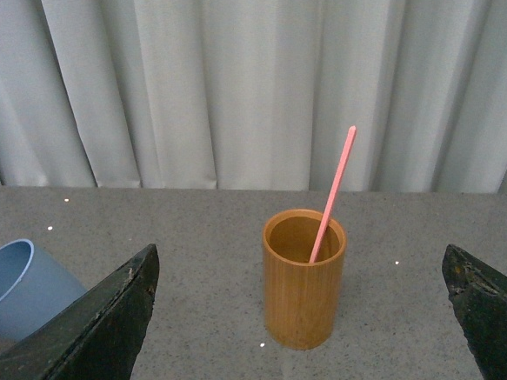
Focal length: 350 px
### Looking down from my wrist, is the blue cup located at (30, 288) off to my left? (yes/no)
yes

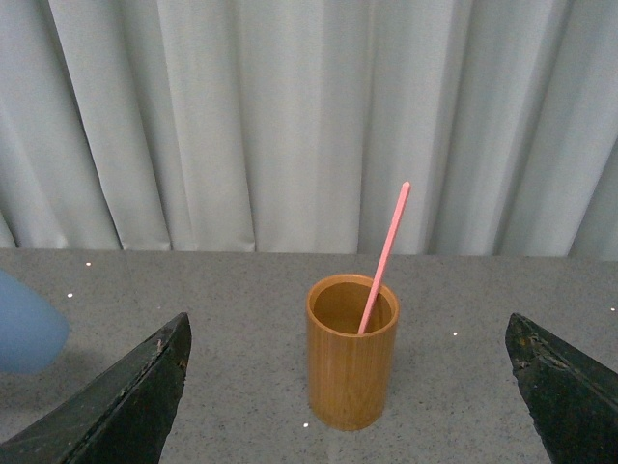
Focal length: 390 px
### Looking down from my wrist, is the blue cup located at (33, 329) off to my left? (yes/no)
yes

